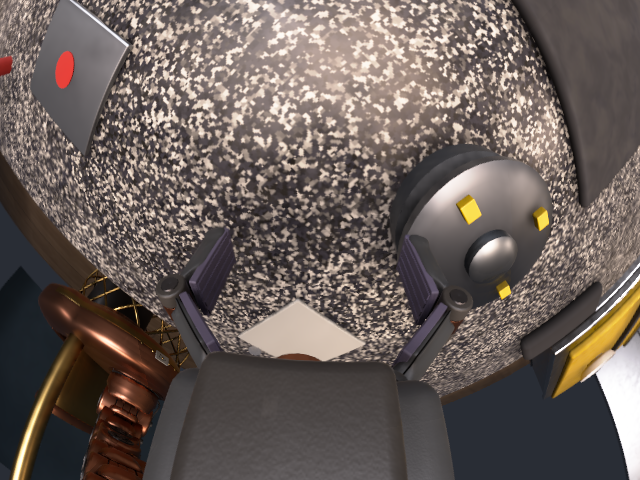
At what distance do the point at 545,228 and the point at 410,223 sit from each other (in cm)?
13.4

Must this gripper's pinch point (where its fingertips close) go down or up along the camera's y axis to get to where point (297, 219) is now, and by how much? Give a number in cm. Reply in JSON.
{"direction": "up", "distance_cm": 2.4}

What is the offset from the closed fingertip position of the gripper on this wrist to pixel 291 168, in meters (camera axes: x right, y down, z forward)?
(-0.022, -0.065, 0.063)

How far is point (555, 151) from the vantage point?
0.164 meters

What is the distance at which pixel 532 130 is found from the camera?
6.22 inches

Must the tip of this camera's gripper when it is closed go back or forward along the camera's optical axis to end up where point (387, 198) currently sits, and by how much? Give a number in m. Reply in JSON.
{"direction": "forward", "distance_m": 0.076}

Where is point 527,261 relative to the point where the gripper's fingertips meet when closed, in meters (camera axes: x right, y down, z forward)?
(0.196, 0.016, 0.034)

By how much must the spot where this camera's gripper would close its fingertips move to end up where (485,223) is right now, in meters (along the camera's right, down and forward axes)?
(0.123, -0.017, 0.014)

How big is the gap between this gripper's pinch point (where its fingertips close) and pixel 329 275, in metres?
0.135

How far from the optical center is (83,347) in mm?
365

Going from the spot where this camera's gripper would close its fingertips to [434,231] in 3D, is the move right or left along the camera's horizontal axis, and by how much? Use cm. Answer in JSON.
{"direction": "right", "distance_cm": 8.1}

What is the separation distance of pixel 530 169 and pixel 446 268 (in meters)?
0.103

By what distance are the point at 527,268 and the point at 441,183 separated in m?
0.139

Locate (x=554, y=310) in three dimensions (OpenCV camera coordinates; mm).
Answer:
(482, 145, 323)

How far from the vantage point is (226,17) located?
123mm

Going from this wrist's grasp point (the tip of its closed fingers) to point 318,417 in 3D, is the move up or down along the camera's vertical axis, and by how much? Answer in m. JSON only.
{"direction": "down", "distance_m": 0.019}

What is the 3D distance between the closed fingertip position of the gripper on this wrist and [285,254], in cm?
12.1

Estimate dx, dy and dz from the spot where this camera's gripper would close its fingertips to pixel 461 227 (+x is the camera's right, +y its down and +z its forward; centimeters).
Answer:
(10.2, -1.3, 1.7)

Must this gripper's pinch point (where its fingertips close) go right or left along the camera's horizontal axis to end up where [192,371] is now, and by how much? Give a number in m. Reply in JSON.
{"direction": "left", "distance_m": 0.030}

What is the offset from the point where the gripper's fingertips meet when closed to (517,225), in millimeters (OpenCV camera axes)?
(159, -16, 13)
